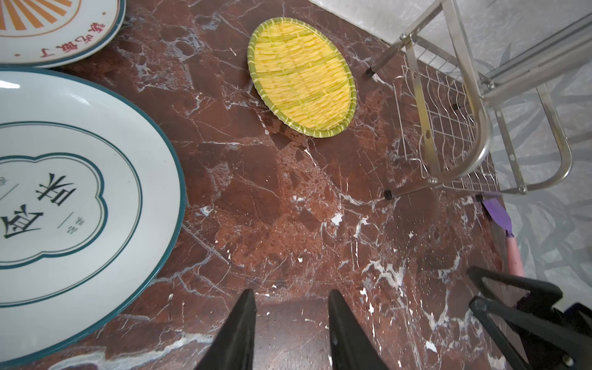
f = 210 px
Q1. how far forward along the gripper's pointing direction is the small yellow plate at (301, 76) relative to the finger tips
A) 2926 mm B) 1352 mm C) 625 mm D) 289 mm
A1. D)

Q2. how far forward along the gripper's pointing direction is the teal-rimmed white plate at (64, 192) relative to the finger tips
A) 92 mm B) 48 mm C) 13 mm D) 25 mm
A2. A)

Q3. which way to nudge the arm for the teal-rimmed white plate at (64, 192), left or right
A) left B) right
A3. A)

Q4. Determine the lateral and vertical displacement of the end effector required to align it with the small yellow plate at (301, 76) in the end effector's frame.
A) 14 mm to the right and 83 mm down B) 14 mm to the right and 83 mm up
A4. B)

